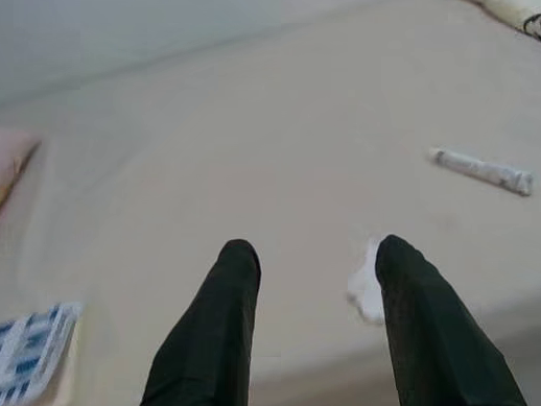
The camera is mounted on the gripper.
Prompt: How far into the scene is the point at (197, 299), counting from the camera? Use cm.
Response: 9

Prompt: checking depth order, the point at (332, 397) or the point at (424, 160) nearer the camera?
Response: point at (332, 397)

Prompt: Give the depth of the point at (172, 99) relative to the camera. Use cm.
Response: 87

Prompt: How far is the point at (359, 218) from me, looking through this camera? Use cm.
Response: 53

Prompt: What's the range from the camera to the point at (456, 14)? Use cm.
Response: 89

Prompt: Tell me how far into the scene the point at (367, 228) sits, measured from the camera. Use cm.
Response: 52

